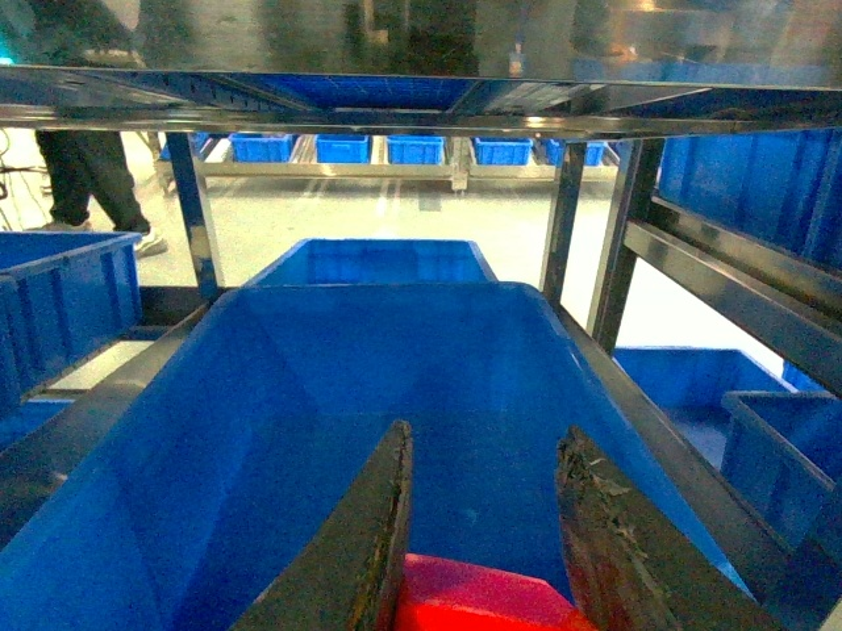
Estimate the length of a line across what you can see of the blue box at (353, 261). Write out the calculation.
Physical size ~ 33.8 cm
Edge pixels: (272, 263), (484, 259)
Size in pixels = sqrt((484 - 272)**2 + (263 - 259)**2) = 212 px
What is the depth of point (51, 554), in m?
0.252
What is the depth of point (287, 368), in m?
0.599
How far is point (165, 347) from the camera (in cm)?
73.4
